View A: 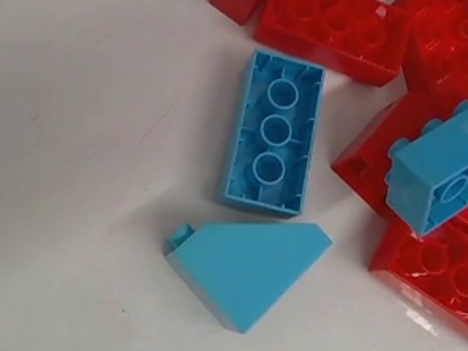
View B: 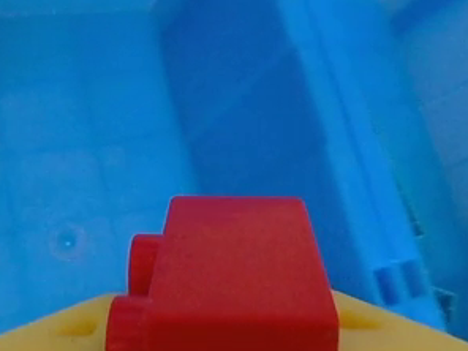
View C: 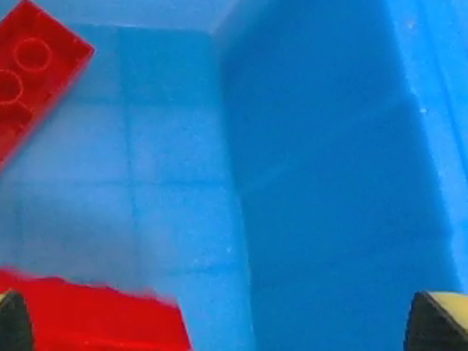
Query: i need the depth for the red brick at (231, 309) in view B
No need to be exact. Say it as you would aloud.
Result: Six centimetres
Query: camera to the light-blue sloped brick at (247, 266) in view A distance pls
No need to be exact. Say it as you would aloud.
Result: Twenty-three centimetres
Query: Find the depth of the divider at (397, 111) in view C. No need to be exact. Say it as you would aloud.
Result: Sixteen centimetres
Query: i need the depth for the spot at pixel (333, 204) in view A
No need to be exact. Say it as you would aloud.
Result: Twenty-eight centimetres
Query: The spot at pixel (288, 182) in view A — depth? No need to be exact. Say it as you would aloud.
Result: Twenty-five centimetres
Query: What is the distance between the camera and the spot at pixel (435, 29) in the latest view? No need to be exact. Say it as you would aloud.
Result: Seventeen centimetres
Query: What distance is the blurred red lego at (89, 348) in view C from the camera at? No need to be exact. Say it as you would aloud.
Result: Eighteen centimetres
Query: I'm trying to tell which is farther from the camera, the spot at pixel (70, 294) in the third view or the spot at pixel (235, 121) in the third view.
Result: The spot at pixel (235, 121) in the third view
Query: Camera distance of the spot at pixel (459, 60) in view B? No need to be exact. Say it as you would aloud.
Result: Thirty-four centimetres
